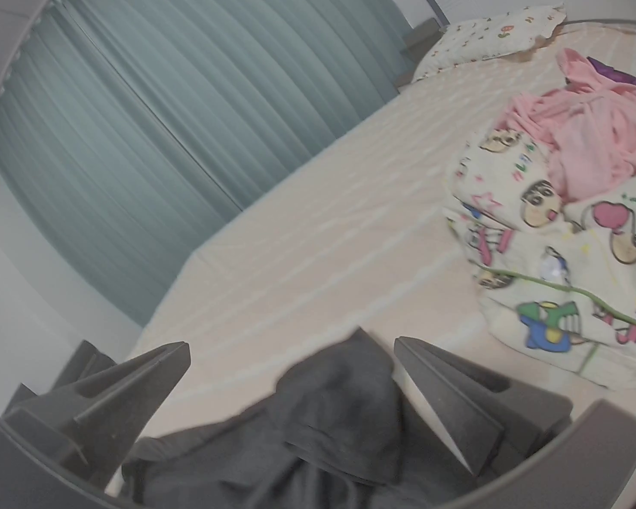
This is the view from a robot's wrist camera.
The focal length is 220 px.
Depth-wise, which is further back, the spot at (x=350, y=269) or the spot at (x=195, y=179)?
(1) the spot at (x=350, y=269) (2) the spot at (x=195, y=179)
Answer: (2) the spot at (x=195, y=179)
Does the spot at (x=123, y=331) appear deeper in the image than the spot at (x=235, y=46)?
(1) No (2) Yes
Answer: (2) Yes
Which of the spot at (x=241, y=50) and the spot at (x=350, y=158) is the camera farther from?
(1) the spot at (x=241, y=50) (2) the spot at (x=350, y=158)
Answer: (1) the spot at (x=241, y=50)
